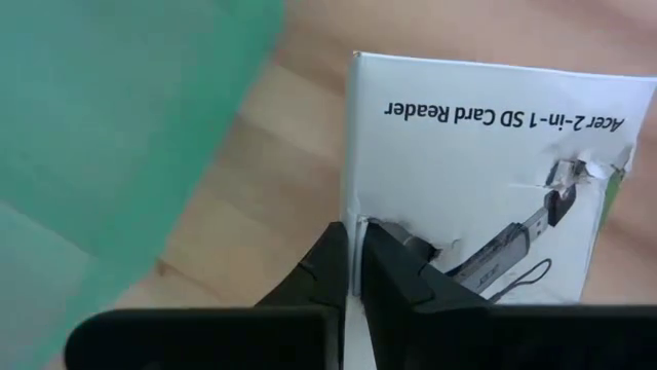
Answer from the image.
The white printed card at 482,186 and the spot at pixel 557,259: distance? Reply in plain English. -> The distance separating the white printed card at 482,186 and the spot at pixel 557,259 is roughly 4.3 cm.
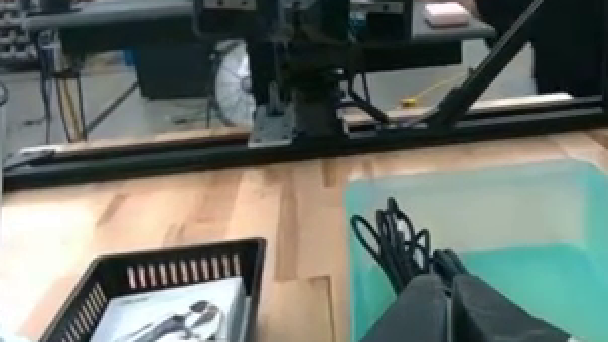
The spot at pixel 369,35 and the spot at pixel 520,266: distance? Reply in plain English. -> The distance separating the spot at pixel 369,35 and the spot at pixel 520,266 is roughly 24.7 cm.
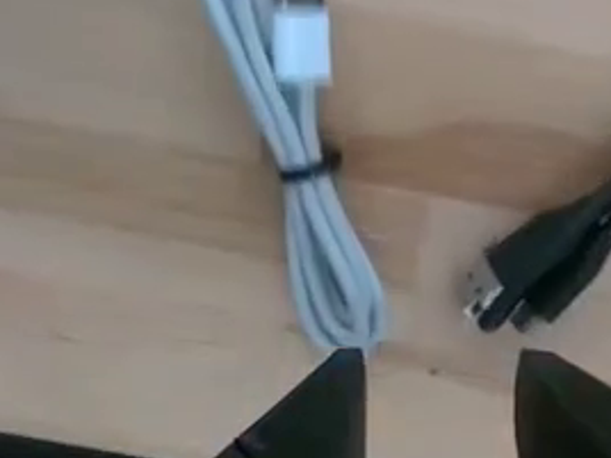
The spot at pixel 192,411 and the spot at pixel 516,133: distance? Reply in plain English. -> The distance separating the spot at pixel 192,411 and the spot at pixel 516,133 is roughly 12.4 cm.
